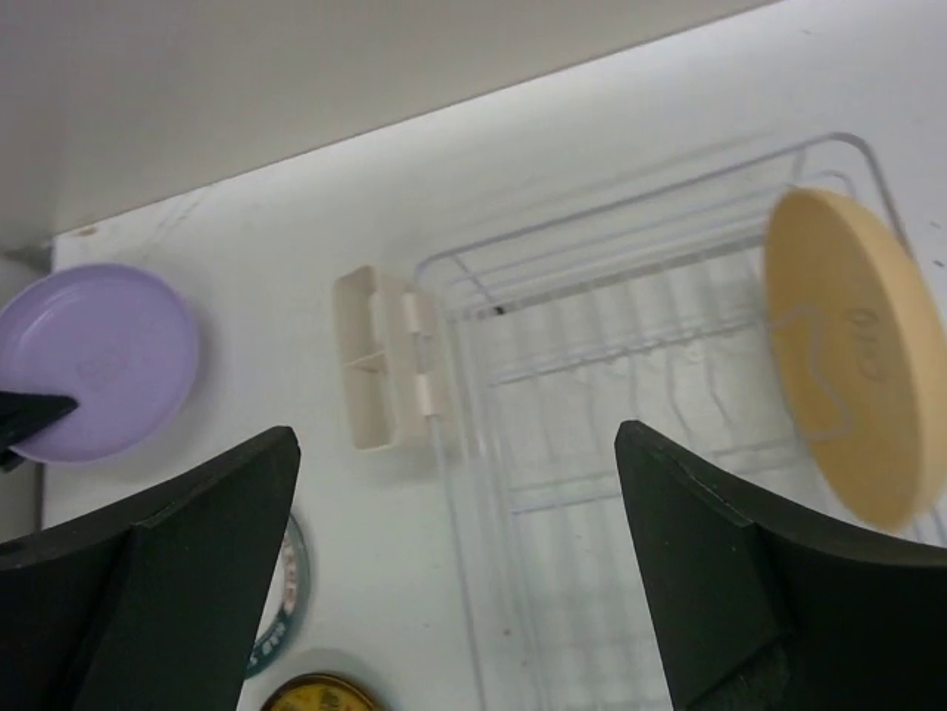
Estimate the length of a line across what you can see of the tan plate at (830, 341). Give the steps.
Real size ≈ 16.5 cm
Edge pixels: (819, 191), (906, 522)
Size in the image = sqrt((906 - 819)^2 + (522 - 191)^2) = 342 px
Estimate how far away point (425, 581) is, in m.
0.50
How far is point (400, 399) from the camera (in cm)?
37.7
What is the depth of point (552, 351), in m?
0.50
